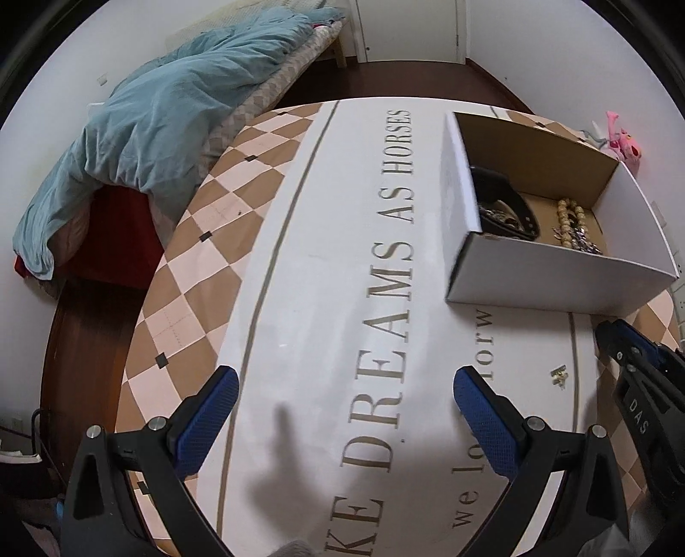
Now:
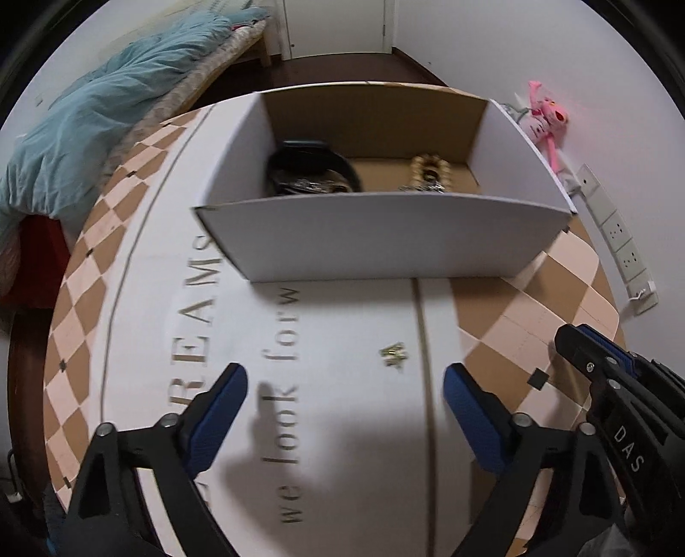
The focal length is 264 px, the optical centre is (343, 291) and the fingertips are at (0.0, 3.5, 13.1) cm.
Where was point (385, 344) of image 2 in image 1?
[554, 366]
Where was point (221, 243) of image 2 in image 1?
[460, 266]
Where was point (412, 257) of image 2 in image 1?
[576, 298]
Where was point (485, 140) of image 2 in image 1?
[612, 195]
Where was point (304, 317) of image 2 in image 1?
[496, 339]
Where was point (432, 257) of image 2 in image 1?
[587, 299]
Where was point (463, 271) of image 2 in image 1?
[599, 311]
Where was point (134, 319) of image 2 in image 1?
[295, 324]
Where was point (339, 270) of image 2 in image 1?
[530, 300]
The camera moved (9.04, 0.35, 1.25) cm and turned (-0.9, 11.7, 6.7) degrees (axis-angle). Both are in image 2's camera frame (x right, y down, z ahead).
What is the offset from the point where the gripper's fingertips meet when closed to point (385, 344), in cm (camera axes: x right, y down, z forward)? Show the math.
Same point in image 1: (554, 366)
Lens distortion: too large to triangulate
Depth by eye ~ 13.9 cm
Right of the camera = (x - centre x) * depth / focal length = (385 - 343) * 13.9 / 264 = 2.2 cm
Down from the camera = (y - centre y) * depth / focal length = (344 - 291) * 13.9 / 264 = 2.8 cm
Offset = (right, down, depth) - fingertips = (2.2, 2.8, 13.9) - (0.0, 3.5, 13.1) = (2.2, -0.7, 0.8) cm
Would the fingertips close on that exact spot? maybe
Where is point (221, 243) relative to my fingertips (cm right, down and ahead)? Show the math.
Same point in image 1: (460, 266)
Lens distortion: too large to triangulate
Depth by eye ~ 11.6 cm
Right of the camera ~ -5.9 cm
Down from the camera ~ -2.3 cm
Offset = (right, down, depth) - fingertips = (-5.9, -2.3, 11.6) - (0.0, 3.5, 13.1) = (-5.9, -5.8, -1.5) cm
Would the fingertips close on that exact spot? no
